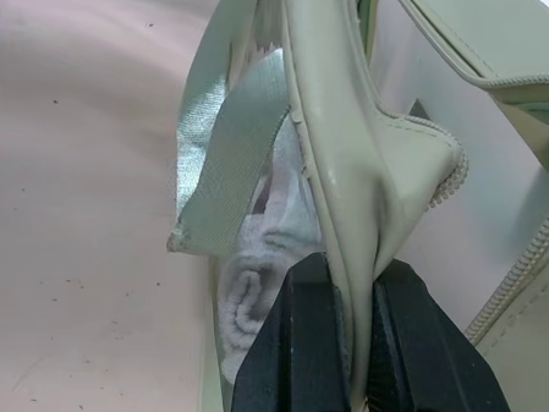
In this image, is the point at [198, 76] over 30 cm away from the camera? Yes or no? no
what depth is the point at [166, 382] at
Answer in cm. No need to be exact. 19
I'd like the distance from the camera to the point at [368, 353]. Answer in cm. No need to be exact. 7
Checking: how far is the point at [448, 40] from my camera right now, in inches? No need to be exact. 4
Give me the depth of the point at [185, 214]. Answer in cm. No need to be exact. 15
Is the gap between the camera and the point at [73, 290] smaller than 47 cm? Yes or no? yes
